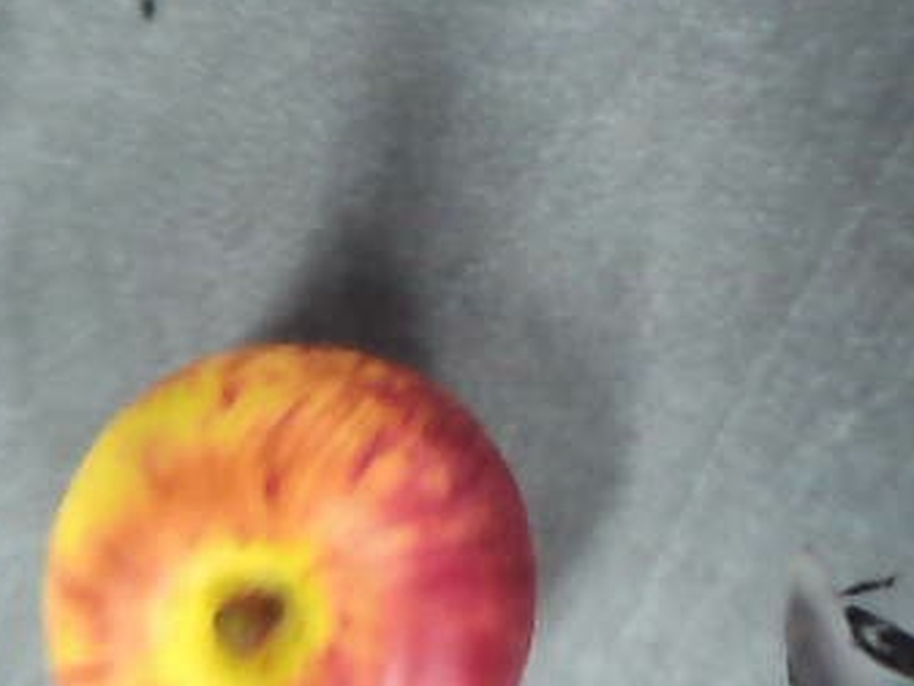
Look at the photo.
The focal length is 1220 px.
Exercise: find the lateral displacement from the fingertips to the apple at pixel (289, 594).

Left: 1.1 centimeters

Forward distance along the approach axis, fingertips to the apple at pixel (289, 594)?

2.1 centimeters

